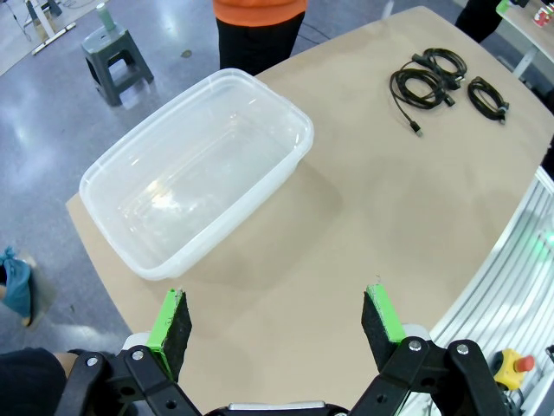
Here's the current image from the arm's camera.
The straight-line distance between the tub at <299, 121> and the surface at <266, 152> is eleven centimetres.
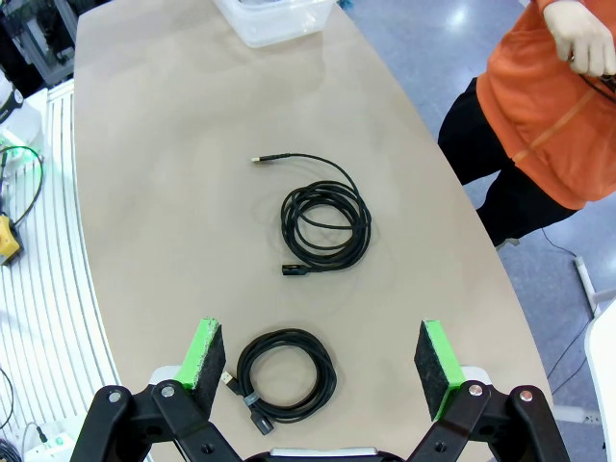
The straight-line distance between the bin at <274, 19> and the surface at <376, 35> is one hundred seventy centimetres.
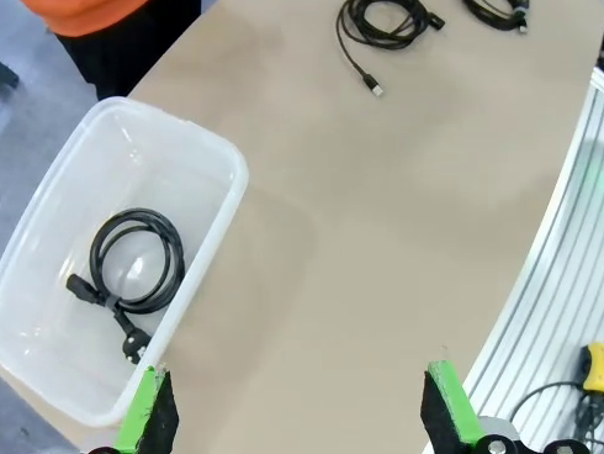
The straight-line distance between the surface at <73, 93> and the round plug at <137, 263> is one hundred forty-three centimetres.
